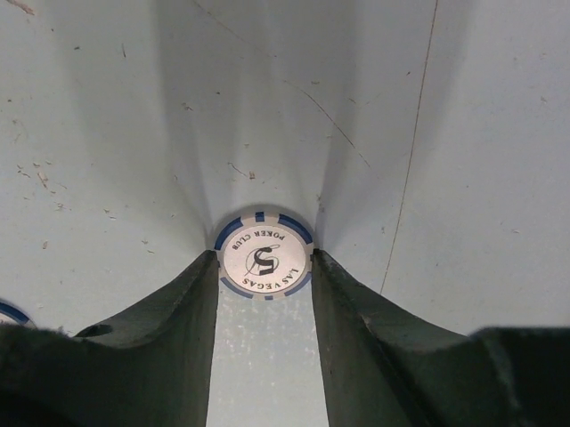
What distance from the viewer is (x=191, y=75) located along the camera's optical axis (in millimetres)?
117

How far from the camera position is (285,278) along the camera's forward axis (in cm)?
15.3

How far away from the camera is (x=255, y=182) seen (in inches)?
5.34

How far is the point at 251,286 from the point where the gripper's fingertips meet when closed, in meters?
0.01

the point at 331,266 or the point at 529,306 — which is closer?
the point at 331,266

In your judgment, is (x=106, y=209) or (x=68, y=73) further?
(x=106, y=209)

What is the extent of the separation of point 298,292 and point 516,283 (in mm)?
89

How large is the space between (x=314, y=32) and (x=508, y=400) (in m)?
0.11

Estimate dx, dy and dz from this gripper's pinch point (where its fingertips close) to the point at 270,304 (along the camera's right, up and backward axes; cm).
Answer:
(0.1, -2.1, -1.4)

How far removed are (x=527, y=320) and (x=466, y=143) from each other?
9.3 cm

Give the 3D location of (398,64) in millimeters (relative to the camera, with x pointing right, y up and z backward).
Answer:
(34, 45, -118)

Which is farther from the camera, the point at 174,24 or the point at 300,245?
the point at 300,245

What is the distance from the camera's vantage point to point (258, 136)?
127 millimetres

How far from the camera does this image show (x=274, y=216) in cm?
14.0

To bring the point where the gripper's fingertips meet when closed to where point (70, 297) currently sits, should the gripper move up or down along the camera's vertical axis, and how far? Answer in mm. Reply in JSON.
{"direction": "down", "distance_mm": 18}

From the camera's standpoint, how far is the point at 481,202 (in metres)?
0.14

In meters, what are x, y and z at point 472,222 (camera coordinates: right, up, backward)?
(0.070, -0.004, -0.146)

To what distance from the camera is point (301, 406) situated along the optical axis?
0.645 ft

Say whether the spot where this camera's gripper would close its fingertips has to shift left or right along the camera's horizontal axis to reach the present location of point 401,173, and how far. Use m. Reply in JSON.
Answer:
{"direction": "right", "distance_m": 0.048}

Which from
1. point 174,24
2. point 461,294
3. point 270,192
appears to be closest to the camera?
point 174,24

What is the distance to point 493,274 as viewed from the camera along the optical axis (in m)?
0.16

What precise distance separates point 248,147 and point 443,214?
76 mm

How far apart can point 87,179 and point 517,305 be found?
0.18 metres

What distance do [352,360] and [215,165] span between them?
0.08 metres

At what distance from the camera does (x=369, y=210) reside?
0.14 meters

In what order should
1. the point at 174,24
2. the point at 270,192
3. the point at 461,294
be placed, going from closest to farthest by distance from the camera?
the point at 174,24 < the point at 270,192 < the point at 461,294

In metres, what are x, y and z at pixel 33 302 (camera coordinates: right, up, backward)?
(-0.109, -0.038, -0.159)
